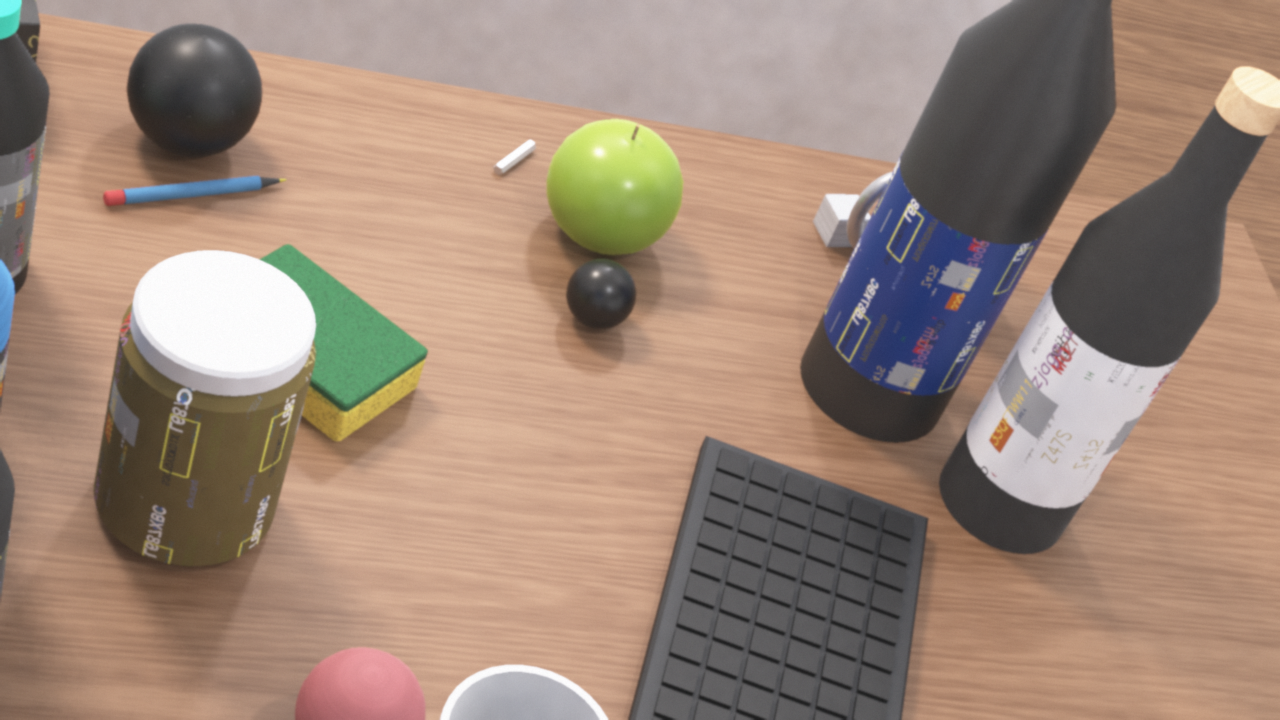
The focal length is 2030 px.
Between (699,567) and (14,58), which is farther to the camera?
(699,567)

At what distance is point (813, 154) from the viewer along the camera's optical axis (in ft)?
4.391

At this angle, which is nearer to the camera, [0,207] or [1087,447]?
[0,207]

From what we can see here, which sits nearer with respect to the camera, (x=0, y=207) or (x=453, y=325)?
(x=0, y=207)

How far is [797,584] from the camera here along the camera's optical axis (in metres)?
1.038

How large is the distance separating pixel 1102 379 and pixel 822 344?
17.9cm

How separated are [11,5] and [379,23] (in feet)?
2.415

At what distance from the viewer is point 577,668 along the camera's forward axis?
0.976 m

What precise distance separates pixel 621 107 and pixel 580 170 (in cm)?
59.8

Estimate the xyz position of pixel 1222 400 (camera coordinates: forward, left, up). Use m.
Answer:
(1.280, -0.368, -0.026)

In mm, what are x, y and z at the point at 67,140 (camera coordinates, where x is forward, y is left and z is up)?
(1134, 320, 123)

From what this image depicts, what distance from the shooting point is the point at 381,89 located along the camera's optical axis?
1.251 meters

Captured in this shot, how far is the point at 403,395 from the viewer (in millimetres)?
1066

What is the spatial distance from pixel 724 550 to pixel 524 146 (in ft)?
1.077

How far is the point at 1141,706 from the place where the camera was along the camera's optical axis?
1.069 meters

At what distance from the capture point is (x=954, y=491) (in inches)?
44.32

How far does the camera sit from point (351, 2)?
1.638 meters
